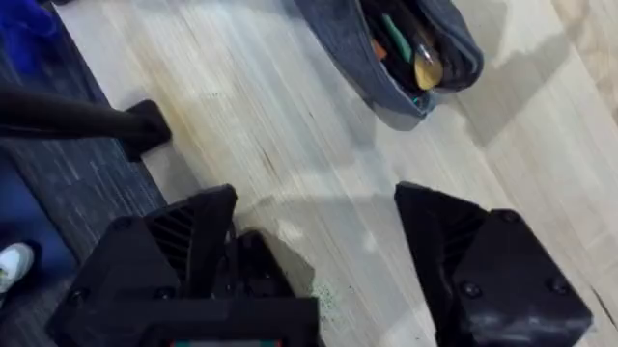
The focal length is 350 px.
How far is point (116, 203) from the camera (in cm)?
123.2
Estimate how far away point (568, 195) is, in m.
0.37
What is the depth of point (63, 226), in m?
1.24
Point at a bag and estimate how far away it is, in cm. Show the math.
Position in the image: (351, 23)
Edge pixels: (333, 59), (482, 59)
Size in the image = 482 − 333 = 149 px
Actual size ≈ 13.8 cm
Distance = focal length × actual size / size in the image = 350 × 13.8 / 149 = 32.4 cm
